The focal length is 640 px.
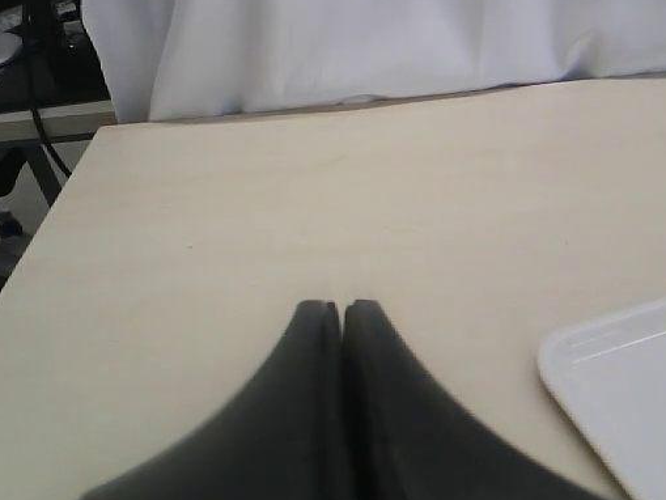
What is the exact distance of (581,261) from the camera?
42.1 cm

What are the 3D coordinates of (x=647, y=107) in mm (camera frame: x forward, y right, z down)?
(587, 291, -131)

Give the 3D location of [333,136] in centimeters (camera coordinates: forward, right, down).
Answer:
(59.7, 0.0, -10.6)

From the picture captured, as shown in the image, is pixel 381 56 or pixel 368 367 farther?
pixel 381 56

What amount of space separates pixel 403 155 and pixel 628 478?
32.8 centimetres

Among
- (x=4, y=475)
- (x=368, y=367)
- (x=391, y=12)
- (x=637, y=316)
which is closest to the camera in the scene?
(x=368, y=367)

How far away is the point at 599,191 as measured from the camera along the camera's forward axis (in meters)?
0.48

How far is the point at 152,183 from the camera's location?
0.55 m

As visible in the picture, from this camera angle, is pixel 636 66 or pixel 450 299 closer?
pixel 450 299

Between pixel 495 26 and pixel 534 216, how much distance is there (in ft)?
0.76

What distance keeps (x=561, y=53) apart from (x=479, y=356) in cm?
39.7

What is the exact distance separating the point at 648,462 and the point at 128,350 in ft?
0.92

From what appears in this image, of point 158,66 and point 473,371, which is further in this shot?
point 158,66

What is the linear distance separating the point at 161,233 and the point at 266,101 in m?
0.21

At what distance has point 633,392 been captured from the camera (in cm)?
33.3

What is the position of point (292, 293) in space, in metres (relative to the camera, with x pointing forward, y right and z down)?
(0.419, -0.026, 0.028)

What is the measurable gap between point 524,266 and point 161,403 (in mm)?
237

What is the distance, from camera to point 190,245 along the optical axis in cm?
47.1

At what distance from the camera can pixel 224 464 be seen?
65 millimetres

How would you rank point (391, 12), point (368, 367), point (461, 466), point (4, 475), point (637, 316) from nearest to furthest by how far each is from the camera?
point (461, 466) < point (368, 367) < point (4, 475) < point (637, 316) < point (391, 12)

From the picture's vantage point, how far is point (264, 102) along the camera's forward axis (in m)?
0.64

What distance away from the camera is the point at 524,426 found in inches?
12.76

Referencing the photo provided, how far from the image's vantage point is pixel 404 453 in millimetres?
68
